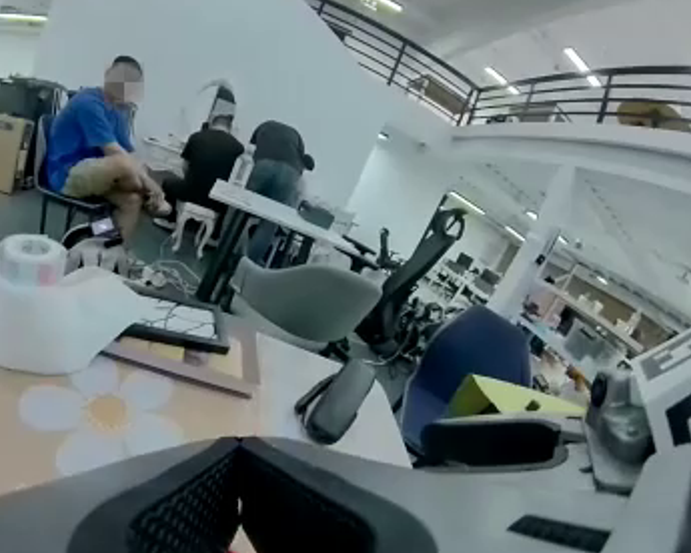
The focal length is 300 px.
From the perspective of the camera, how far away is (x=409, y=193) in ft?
17.697

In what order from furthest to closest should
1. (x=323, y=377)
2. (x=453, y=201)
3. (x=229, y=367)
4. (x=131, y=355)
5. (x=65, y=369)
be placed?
(x=453, y=201) → (x=323, y=377) → (x=229, y=367) → (x=131, y=355) → (x=65, y=369)

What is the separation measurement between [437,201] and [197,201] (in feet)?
14.912

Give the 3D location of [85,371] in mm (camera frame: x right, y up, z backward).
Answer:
(-284, -110, -244)

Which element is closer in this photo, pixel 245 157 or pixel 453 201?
pixel 245 157

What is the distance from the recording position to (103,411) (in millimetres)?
221

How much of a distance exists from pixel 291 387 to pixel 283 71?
316.6cm

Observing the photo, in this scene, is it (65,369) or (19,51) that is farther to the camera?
(19,51)

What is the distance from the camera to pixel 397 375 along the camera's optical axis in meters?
2.320

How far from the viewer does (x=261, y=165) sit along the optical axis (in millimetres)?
1889

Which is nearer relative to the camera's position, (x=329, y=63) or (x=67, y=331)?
(x=67, y=331)

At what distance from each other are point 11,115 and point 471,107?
19.947 feet

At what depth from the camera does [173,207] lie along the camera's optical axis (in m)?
2.246

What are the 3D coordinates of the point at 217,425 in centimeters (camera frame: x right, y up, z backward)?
(-13.7, -17.4, -30.0)

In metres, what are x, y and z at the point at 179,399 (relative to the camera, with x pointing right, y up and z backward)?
(-0.186, -0.148, -0.299)

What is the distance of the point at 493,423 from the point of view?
20.8 cm

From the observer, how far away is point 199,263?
2128mm

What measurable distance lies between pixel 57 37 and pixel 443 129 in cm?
539.3

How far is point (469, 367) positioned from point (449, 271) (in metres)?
5.439

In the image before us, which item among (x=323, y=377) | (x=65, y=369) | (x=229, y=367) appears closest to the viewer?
(x=65, y=369)

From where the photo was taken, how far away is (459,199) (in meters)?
5.878

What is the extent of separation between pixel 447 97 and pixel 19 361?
19.281 feet

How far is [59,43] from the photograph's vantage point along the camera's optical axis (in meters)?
1.648
